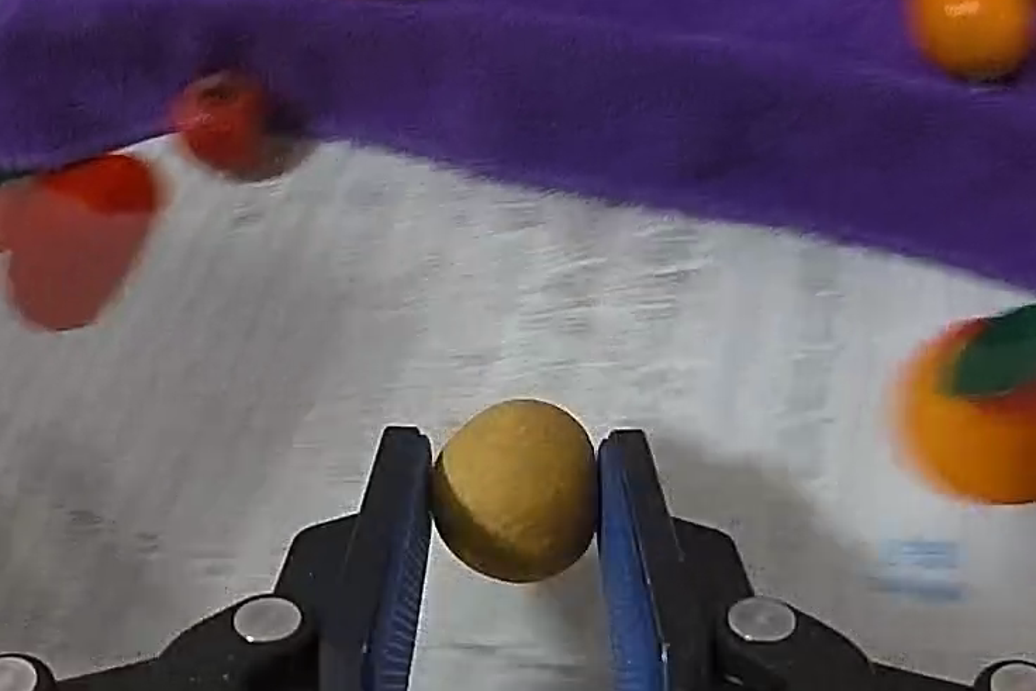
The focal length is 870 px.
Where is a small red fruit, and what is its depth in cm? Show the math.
Pixel: (217, 120)
Edge pixels: (219, 72), (219, 172)
Apparent size = 172 - 72 = 100 px
Actual size: about 2.3 cm
Depth = focal length * actual size / apparent size = 870 * 2.3 / 100 = 20.0 cm
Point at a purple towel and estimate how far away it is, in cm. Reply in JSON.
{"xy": [710, 55], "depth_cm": 15.6}
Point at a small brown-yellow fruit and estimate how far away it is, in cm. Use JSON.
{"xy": [514, 474], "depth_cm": 10.8}
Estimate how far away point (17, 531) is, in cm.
14.4
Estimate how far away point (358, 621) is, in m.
0.075
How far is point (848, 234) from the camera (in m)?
0.169
